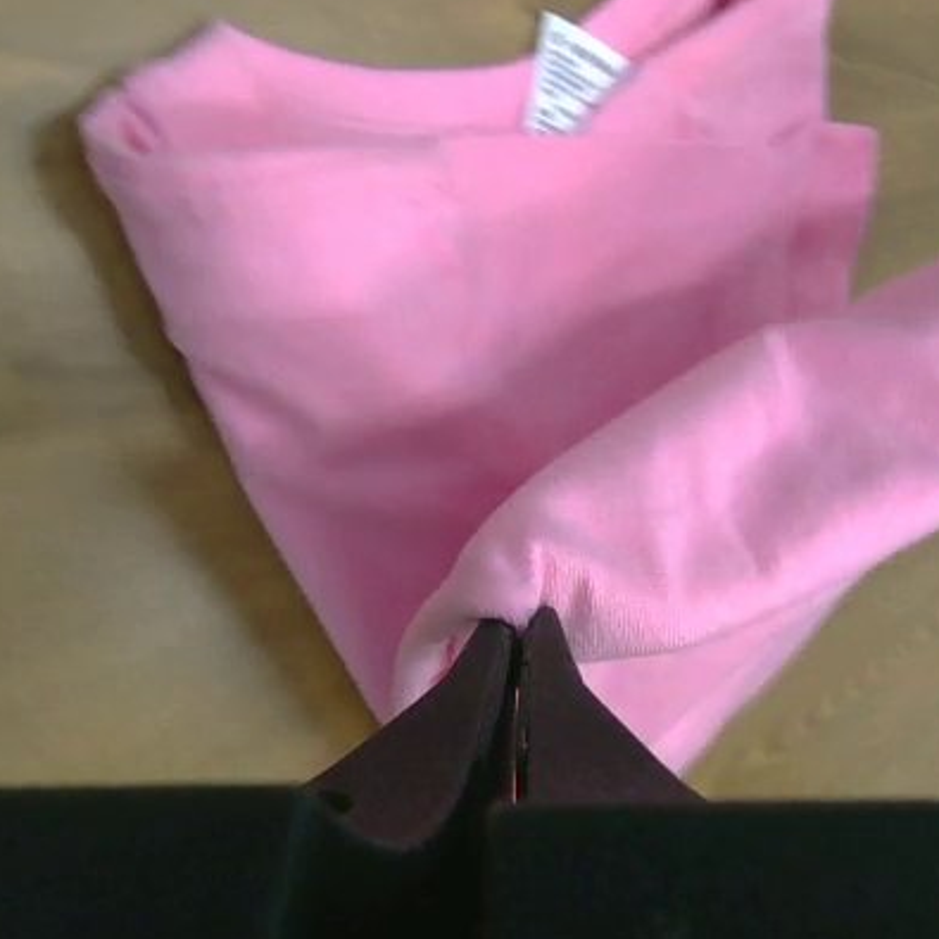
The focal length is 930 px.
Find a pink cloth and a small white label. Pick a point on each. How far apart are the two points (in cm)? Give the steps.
Pink cloth: at (514, 374), depth ≈ 24.0 cm
Small white label: at (578, 67), depth ≈ 25.1 cm
Gap in the image plane ≈ 8.7 cm
Depth gap = 25.1 - 24.0 = 1.1 cm
Distance = √(gap in the image plane² + depth gap²) = √(8.7² + 1.1²) = 8.8 cm
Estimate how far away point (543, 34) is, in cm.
24.6
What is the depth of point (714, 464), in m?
0.19
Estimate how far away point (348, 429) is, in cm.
20.8
